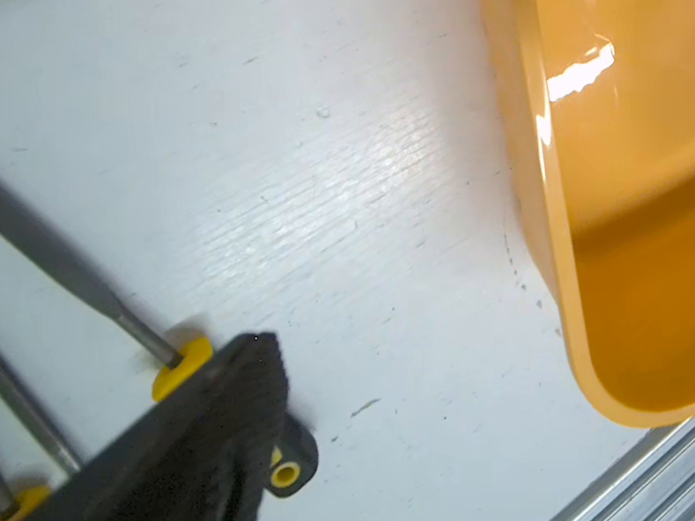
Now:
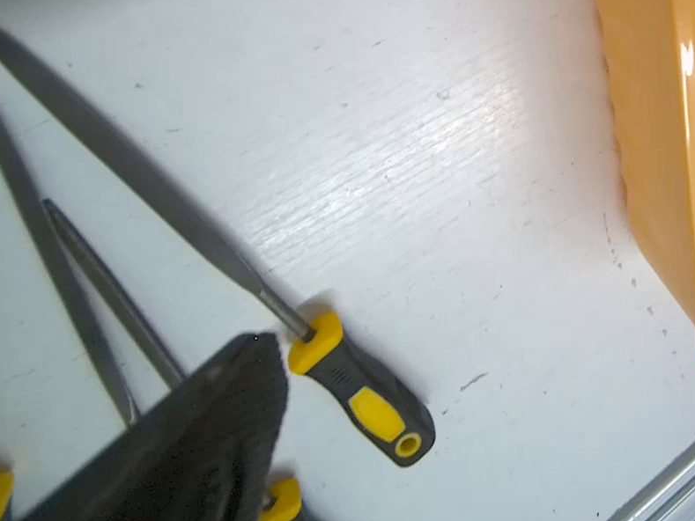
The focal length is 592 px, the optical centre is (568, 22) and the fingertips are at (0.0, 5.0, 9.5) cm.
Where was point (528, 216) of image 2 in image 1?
[422, 236]
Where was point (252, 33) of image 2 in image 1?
[108, 51]
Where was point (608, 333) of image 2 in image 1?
[513, 356]
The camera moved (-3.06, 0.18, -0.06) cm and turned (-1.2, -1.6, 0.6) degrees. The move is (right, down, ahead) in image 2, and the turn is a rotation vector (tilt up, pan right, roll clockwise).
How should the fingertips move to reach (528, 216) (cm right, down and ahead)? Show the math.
Match in image 1: (422, 236)
Lens distortion: small
Without the rotation = (422, 236) rotated by (1.2, 1.6, -0.6) degrees = (443, 222)
Parallax in x = 443 - 528 = -85 px
Pixels from centre = 443 - 568 = -125 px
Depth = (focal length * move right - pixels from centre * move ahead) / parallax = (592 * (-3.06) - (-125) * (-0.06)) / (-85) = (-1811.52 - 7.5) / (-85) = -1819.02 / (-85) = 21.4 cm
Right of the camera ≈ -1.4 cm
Down from the camera ≈ 6.5 cm
From the fingertips = (right, down, depth) - fingertips = (-1.4, 6.5, 21.4) - (0.0, 5.0, 9.5) = (-1.4, 1.5, 11.9) cm
Between the fingers? no
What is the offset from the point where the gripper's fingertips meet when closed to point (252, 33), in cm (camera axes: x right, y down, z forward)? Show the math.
Match in image 1: (108, 51)
Lens distortion: small
Without the rotation = (108, 51) rotated by (1.2, 1.6, -0.6) degrees = (135, 43)
Parallax in x = 135 - 252 = -117 px
Pixels from centre = 135 - 568 = -433 px
Depth = (focal length * move right - pixels from centre * move ahead) / parallax = (592 * (-3.06) - (-433) * (-0.06)) / (-117) = (-1811.52 - 25.98) / (-117) = -1837.5 / (-117) = 15.7 cm
Right of the camera = (x - centre x) * depth / focal length = (252 - 568) * 15.7 / 592 = -8.4 cm
Down from the camera = (y - centre y) * depth / focal length = (33 - 22) * 15.7 / 592 = 0.3 cm
From the fingertips = (right, down, depth) - fingertips = (-8.4, 0.3, 15.7) - (0.0, 5.0, 9.5) = (-8.4, -4.7, 6.2) cm
Between the fingers? no
